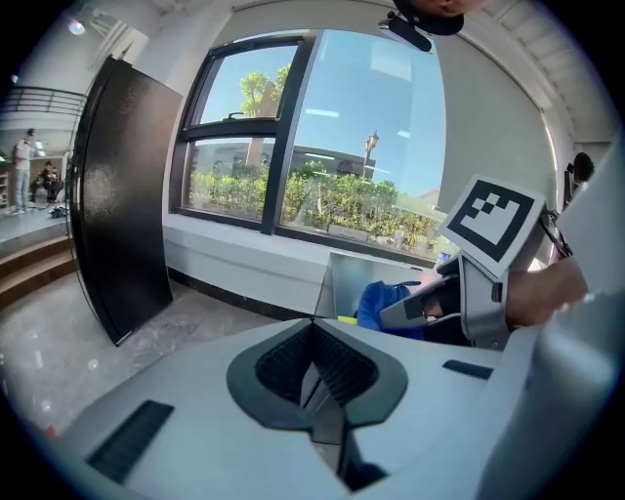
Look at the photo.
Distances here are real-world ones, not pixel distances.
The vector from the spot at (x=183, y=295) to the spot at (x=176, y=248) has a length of 291 mm.
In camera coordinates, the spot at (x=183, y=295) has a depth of 718 mm.
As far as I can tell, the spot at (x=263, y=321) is 727 mm from the camera.
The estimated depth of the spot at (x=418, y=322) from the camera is 108 mm.
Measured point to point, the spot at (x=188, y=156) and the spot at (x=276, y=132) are 843 mm apart.
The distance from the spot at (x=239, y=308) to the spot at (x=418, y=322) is 884 mm.
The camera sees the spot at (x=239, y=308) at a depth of 772 mm.
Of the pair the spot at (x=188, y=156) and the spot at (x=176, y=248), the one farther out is the spot at (x=188, y=156).
